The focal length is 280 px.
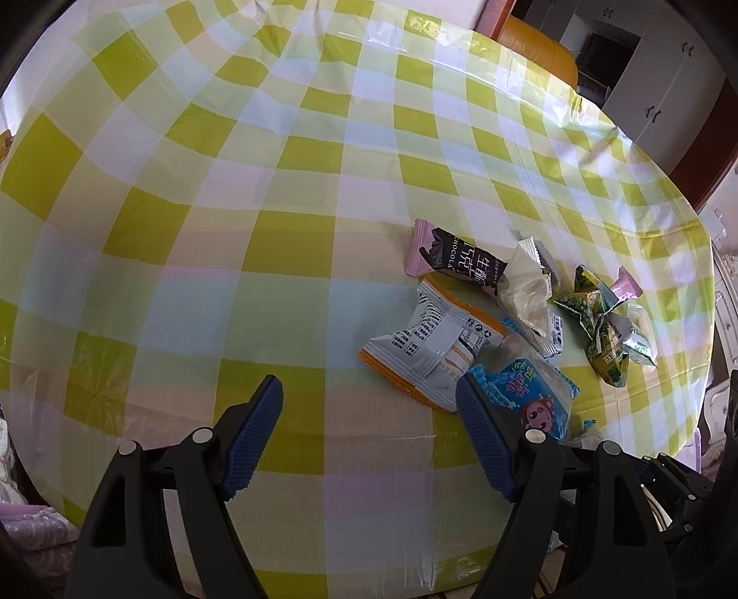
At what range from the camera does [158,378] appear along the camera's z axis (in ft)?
0.391

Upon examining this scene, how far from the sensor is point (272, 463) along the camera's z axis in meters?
0.116

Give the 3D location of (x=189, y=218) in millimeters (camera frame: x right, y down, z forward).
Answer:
(-132, -65, 171)

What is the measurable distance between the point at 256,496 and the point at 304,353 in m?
0.080

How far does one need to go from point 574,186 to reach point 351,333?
437 mm

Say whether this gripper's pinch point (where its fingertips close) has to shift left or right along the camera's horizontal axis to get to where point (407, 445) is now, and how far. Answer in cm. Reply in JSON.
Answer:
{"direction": "right", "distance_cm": 1.9}

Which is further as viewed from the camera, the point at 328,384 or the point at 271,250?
the point at 271,250

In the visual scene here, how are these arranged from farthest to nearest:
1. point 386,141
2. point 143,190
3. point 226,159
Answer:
point 386,141 → point 226,159 → point 143,190

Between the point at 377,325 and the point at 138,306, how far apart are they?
0.495 feet

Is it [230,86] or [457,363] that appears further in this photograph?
[230,86]

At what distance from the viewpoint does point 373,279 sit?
0.590ft

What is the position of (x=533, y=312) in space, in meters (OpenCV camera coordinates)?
(0.107, 0.004, 0.165)

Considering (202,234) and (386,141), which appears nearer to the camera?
(202,234)

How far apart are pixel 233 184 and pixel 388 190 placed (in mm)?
130

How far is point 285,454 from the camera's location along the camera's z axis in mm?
120

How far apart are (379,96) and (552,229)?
0.273 m

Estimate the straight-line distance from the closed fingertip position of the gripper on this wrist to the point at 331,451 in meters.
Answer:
0.041

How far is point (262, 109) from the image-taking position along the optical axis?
0.229 m

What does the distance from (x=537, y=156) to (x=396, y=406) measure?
16.85 inches

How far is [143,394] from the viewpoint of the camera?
11.2 centimetres

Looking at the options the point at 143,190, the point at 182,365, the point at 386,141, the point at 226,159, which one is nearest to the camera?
the point at 182,365

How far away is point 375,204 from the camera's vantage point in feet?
0.709

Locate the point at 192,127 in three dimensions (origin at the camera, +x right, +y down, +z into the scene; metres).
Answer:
(-0.160, -0.161, 0.180)

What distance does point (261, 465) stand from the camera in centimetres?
11.4

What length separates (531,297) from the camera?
161 mm

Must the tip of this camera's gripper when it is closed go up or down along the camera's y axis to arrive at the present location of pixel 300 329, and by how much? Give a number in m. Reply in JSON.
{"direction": "up", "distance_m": 0.022}

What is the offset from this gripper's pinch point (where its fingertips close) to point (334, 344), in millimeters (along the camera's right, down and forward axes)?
(-19, -14, 23)
